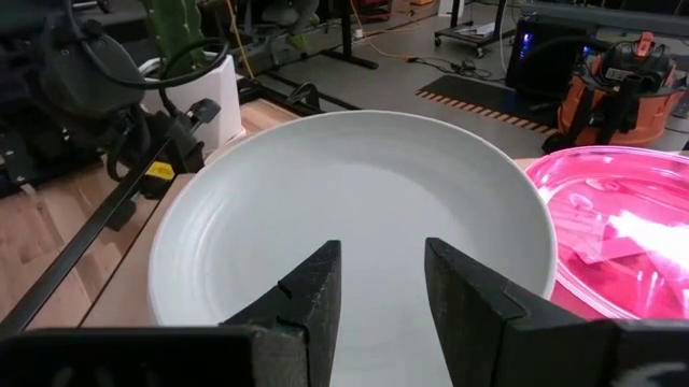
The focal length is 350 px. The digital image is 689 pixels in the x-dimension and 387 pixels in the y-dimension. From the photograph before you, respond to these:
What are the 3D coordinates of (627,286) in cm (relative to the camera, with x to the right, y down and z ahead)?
(14.2, 4.8, 17.9)

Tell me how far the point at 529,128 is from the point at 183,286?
2.59 metres

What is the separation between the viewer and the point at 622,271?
0.19m

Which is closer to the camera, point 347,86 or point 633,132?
point 633,132

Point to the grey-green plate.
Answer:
(355, 204)

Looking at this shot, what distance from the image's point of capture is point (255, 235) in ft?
0.64

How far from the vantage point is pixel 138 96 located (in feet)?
1.01

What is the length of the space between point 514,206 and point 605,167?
4.66 inches

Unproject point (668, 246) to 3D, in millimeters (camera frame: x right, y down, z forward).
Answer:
(177, 30, 194)

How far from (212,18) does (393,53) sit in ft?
6.25

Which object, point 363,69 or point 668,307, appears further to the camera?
point 363,69

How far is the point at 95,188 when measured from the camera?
0.53m

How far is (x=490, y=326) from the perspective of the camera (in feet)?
0.21

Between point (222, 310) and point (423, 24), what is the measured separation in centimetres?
496.1

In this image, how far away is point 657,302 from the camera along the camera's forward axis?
17.0 cm

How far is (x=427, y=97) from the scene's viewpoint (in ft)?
9.34

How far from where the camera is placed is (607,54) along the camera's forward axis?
170.3 centimetres

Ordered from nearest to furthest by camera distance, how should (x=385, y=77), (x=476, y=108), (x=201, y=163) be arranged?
(x=201, y=163), (x=476, y=108), (x=385, y=77)
